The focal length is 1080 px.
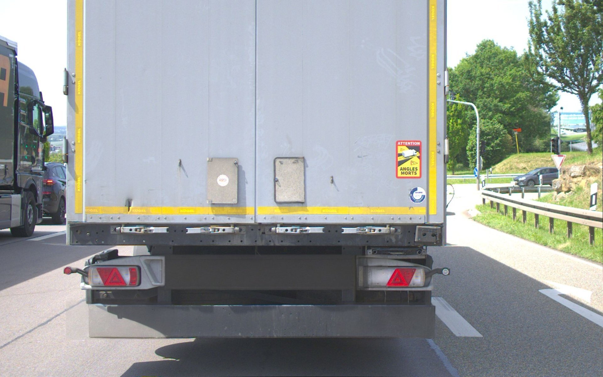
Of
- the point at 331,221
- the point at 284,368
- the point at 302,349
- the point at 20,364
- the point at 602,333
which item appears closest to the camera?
the point at 331,221

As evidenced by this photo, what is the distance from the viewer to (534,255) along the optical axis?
1980 cm

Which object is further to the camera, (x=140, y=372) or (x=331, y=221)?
(x=140, y=372)

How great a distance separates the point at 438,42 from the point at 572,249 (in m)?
14.4

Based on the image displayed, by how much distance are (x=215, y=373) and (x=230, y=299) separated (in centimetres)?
56

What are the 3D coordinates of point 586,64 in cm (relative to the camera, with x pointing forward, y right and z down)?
(3491, 930, -387)

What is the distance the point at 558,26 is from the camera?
1385 inches

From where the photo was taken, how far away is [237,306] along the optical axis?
828 centimetres

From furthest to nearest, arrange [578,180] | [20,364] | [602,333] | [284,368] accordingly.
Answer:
[578,180]
[602,333]
[20,364]
[284,368]

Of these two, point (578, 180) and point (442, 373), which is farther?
point (578, 180)

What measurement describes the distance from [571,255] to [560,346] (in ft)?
35.2

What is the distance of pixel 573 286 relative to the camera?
14.4 m

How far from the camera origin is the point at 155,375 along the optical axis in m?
7.62

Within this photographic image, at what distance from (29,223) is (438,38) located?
16.9 metres

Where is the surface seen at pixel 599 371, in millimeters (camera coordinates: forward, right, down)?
(8320, 2319, 1433)

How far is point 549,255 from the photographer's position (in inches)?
783

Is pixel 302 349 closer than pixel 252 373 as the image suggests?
No

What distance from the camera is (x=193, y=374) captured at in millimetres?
7809

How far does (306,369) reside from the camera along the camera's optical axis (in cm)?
815

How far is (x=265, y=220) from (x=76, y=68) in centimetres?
160

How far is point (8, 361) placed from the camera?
28.0ft

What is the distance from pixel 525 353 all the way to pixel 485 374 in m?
1.13

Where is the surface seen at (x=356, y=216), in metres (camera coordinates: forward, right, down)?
(7.08, 0.38, 0.21)
